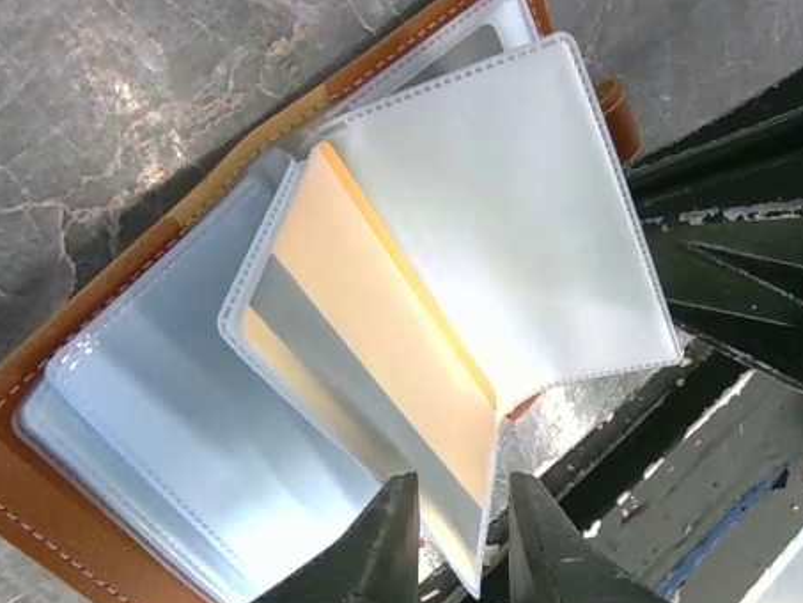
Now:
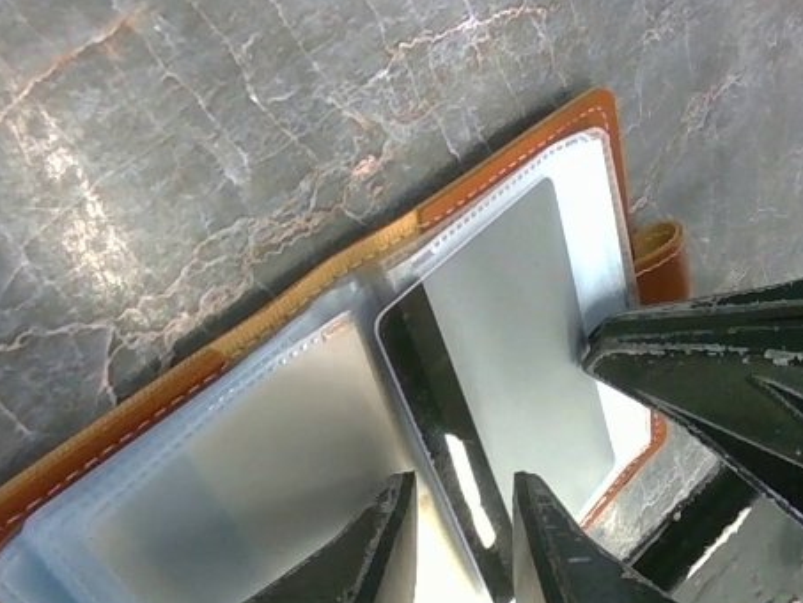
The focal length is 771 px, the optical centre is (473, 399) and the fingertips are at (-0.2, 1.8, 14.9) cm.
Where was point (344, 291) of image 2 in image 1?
[271, 161]
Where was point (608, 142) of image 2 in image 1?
[526, 1]
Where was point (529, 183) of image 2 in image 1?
[439, 49]
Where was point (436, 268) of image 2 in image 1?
[349, 136]
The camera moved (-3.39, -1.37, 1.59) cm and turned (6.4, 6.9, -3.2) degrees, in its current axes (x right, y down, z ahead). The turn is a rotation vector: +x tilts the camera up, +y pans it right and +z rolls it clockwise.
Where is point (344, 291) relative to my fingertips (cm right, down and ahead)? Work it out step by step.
Same point in image 1: (271, 161)
Lens distortion: small
Without the rotation = (271, 161) rotated by (-6.4, -6.9, 3.2) degrees = (187, 232)
Disparity in x = 187 - 344 = -157 px
Pixels from centre = 187 - 473 = -286 px
Depth = (focal length · move right - pixels from centre · move ahead) / disparity = (771 · (-3.39) - (-286) · 1.59) / (-157) = (-2613.69 - (-454.74)) / (-157) = -2158.95 / (-157) = 13.8 cm
Right of the camera = (x - centre x) · depth / focal length = (344 - 473) · 13.8 / 771 = -2.3 cm
Down from the camera = (y - centre y) · depth / focal length = (291 - 399) · 13.8 / 771 = -1.9 cm
From the fingertips = (right, down, depth) - fingertips = (-2.3, -1.9, 13.8) - (-0.2, 1.8, 14.9) = (-2.1, -3.7, -1.1) cm
Is that point where the fingertips would close? no
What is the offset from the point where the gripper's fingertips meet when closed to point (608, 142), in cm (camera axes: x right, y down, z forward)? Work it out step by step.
Same point in image 1: (526, 1)
Lens distortion: small
Without the rotation = (526, 1) rotated by (-6.4, -6.9, 3.2) degrees = (451, 106)
Disparity in x = 451 - 608 = -157 px
Pixels from centre = 451 - 473 = -22 px
Depth = (focal length · move right - pixels from centre · move ahead) / disparity = (771 · (-3.39) - (-22) · 1.59) / (-157) = (-2613.69 - (-34.98)) / (-157) = -2578.71 / (-157) = 16.4 cm
Right of the camera = (x - centre x) · depth / focal length = (608 - 473) · 16.4 / 771 = 2.9 cm
Down from the camera = (y - centre y) · depth / focal length = (142 - 399) · 16.4 / 771 = -5.5 cm
From the fingertips = (right, down, depth) - fingertips = (2.9, -5.5, 16.4) - (-0.2, 1.8, 14.9) = (3.1, -7.3, 1.5) cm
Is that point where the fingertips would close? no
